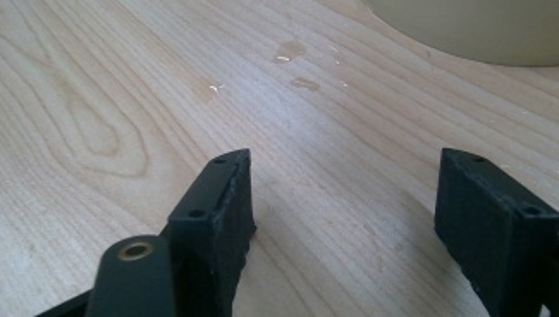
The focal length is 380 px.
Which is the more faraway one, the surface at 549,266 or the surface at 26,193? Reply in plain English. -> The surface at 26,193, by depth.
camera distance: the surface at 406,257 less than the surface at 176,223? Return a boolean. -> False
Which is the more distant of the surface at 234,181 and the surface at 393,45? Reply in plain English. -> Farther: the surface at 393,45
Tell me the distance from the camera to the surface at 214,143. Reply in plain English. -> That's 0.12 m.
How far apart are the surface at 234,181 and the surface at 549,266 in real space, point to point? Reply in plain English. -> Estimated: 0.06 m.
